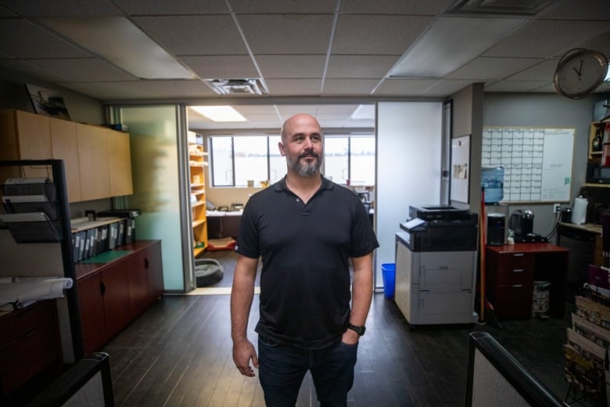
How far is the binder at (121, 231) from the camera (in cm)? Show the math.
Edge pixels: (121, 220), (120, 245)
Real size ≈ 28.5 cm
Size in pixels = √((121 − 120)² + (245 − 220)²) = 25 px
Focal length ≈ 310 px
Depth = focal length × real size / size in pixels = 310 × 28.5 / 25 = 353.4 cm
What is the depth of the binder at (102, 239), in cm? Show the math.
Edge pixels: (103, 226), (102, 252)
Real size ≈ 26.6 cm
Size in pixels = √((103 − 102)² + (252 − 226)²) = 26 px
Depth = focal length × real size / size in pixels = 310 × 26.6 / 26 = 317.2 cm
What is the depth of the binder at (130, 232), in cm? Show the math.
Edge pixels: (130, 218), (130, 243)
Real size ≈ 28.3 cm
Size in pixels = 243 − 218 = 25 px
Depth = focal length × real size / size in pixels = 310 × 28.3 / 25 = 350.9 cm
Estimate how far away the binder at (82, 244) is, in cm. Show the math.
Edge pixels: (83, 231), (80, 260)
Real size ≈ 26.8 cm
Size in pixels = √((83 − 80)² + (260 − 231)²) = 29 px
Depth = focal length × real size / size in pixels = 310 × 26.8 / 29 = 286.5 cm
